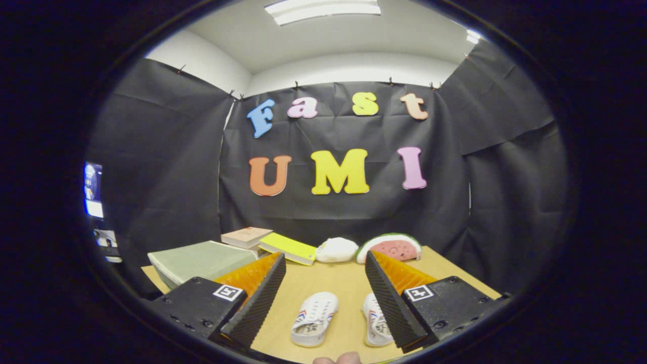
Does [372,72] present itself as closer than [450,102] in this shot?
No

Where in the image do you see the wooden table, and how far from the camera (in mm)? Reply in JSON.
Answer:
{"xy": [333, 283], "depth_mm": 441}

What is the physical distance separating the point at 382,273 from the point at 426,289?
44 mm

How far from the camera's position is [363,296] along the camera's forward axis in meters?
0.34

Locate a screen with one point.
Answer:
[93,189]

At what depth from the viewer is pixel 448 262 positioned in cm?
42.7

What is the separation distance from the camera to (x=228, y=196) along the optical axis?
105.5 cm

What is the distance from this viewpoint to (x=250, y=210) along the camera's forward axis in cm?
103.7

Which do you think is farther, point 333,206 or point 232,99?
point 232,99

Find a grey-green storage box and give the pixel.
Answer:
(202, 260)

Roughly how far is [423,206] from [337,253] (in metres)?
0.66

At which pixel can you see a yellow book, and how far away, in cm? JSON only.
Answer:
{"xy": [288, 248], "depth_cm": 65.1}

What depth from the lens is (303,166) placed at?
1.05 meters

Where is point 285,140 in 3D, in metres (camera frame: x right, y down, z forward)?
(-0.306, -0.371, 1.094)

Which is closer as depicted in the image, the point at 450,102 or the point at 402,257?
the point at 402,257

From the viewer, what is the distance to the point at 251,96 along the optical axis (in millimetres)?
1182

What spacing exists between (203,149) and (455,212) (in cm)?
188.6

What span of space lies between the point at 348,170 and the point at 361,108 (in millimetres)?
555

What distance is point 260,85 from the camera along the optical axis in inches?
55.51

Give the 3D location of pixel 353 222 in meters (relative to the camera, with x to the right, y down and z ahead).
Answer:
(0.150, 0.257, 0.958)

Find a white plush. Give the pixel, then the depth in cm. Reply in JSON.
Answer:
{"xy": [336, 249], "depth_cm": 64.9}

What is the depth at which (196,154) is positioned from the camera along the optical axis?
87.1 centimetres

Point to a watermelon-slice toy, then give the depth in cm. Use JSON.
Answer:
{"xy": [391, 247], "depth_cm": 59.8}
